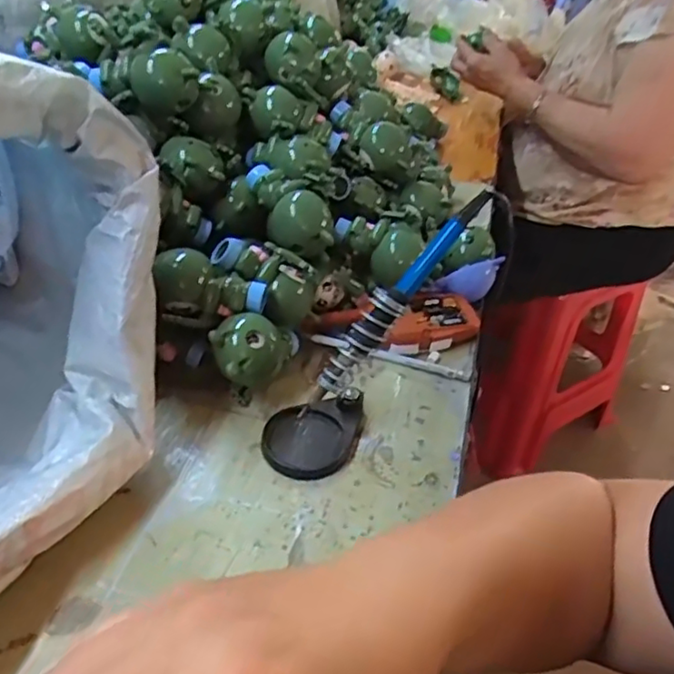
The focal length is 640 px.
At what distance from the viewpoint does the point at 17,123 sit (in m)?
0.367

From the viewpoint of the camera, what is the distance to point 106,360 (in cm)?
42.2

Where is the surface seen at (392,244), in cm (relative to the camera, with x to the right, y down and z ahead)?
(5.2, -8.5, 59.0)

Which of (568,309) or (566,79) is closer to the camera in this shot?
(566,79)

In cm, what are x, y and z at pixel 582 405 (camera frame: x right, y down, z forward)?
(51.4, 14.4, 133.3)

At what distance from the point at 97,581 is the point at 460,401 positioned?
310mm

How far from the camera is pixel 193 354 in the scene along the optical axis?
54.1 cm

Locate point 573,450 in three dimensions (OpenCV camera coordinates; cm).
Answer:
(54.2, 26.1, 145.8)

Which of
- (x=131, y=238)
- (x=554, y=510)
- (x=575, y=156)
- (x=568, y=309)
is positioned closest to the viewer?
(x=554, y=510)

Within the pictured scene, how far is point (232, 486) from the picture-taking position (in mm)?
460

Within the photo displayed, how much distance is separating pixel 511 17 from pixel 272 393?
1.486 m

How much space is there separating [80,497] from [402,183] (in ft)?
1.554

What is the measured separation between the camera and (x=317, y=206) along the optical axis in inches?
22.30

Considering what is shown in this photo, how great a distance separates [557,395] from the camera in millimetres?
1263

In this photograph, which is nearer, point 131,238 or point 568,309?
point 131,238

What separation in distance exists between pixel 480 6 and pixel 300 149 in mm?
1229

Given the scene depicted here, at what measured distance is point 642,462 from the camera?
57.53 inches

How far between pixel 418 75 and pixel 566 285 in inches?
20.84

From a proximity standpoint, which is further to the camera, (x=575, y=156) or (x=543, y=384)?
(x=543, y=384)

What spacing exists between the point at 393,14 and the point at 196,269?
1122 millimetres

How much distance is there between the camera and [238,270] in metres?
0.525

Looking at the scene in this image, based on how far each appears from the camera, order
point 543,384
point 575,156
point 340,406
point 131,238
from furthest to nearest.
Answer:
point 543,384 > point 575,156 > point 340,406 > point 131,238

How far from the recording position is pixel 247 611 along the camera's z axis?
0.552 feet
